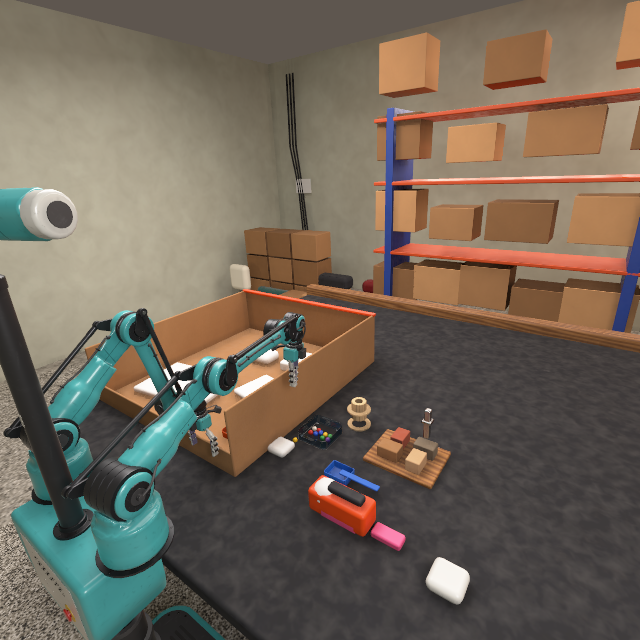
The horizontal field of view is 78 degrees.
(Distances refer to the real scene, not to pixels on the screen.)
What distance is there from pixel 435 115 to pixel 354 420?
247.7cm

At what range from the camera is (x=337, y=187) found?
6.046 m

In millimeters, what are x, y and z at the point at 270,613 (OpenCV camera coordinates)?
(-130, 773, 1033)

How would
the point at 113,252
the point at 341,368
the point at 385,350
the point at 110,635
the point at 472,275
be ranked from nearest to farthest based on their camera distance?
the point at 110,635 → the point at 341,368 → the point at 385,350 → the point at 472,275 → the point at 113,252

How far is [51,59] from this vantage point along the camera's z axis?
150.87 inches

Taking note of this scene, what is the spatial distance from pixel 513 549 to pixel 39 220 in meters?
1.448

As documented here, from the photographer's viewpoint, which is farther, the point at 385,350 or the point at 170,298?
the point at 170,298

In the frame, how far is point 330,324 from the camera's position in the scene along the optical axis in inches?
95.61

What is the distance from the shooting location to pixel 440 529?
4.091ft

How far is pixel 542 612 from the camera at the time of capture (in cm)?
100.6

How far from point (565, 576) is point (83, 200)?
16.387 ft

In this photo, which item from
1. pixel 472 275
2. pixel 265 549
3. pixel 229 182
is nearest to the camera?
pixel 265 549

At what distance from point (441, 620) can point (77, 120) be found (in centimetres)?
508.8

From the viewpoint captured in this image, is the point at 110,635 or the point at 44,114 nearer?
the point at 110,635

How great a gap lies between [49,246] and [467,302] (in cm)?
420.7

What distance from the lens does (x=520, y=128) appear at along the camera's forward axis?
4.446 m

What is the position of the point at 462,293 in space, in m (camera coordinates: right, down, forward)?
(1.229, -0.229, 3.383)

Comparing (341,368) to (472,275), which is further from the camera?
(472,275)

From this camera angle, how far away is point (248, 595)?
1.080 metres

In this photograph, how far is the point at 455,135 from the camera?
3.021 meters

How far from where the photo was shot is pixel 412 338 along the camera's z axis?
2.621 meters

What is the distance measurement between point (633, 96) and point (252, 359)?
2.936 m

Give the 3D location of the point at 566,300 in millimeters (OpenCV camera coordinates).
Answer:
(1848, -146, 2940)
